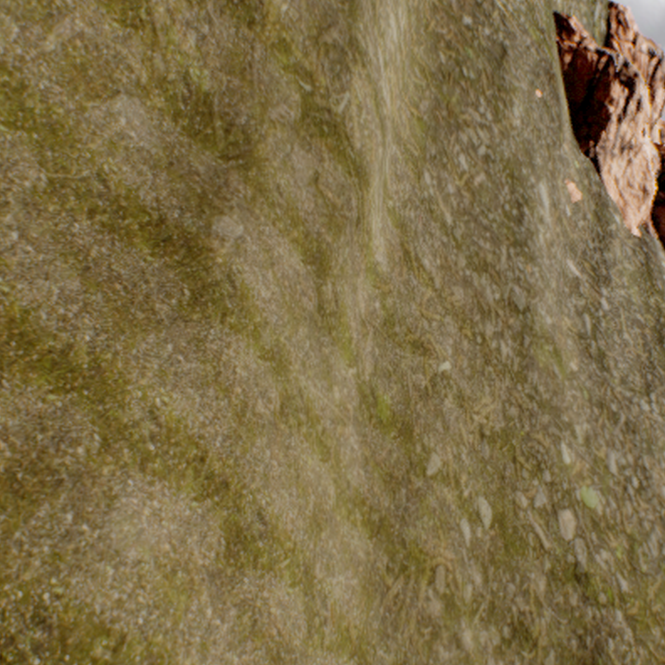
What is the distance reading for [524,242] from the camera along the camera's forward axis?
26962mm

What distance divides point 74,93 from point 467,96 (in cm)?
2189

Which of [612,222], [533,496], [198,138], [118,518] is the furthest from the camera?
[612,222]

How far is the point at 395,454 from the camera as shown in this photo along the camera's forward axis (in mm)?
17472

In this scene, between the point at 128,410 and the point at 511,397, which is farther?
the point at 511,397

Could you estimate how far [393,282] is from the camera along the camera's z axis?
19038 mm

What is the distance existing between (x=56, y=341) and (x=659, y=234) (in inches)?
1933

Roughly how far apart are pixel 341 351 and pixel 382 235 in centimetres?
518

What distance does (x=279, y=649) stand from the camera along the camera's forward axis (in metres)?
11.2

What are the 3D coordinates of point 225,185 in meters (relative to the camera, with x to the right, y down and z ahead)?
(-2.34, -3.36, 12.61)

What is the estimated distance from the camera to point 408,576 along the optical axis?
1647 centimetres

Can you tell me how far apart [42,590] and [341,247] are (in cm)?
1050

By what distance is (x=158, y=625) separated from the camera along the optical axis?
30.1 ft

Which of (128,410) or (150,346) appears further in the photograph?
(150,346)

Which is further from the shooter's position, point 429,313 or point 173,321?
point 429,313

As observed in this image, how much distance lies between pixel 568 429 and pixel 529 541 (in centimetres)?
680

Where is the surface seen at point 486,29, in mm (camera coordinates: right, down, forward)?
(9240, -17969, 30851)

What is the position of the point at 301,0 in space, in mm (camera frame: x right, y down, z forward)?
(-764, -9220, 15066)

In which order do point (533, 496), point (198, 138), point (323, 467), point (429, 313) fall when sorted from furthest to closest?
point (533, 496) > point (429, 313) > point (323, 467) > point (198, 138)

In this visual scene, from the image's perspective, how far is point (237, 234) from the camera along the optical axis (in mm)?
12224

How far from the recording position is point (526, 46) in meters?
34.4

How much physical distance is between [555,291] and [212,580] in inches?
967

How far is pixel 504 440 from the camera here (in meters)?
22.2
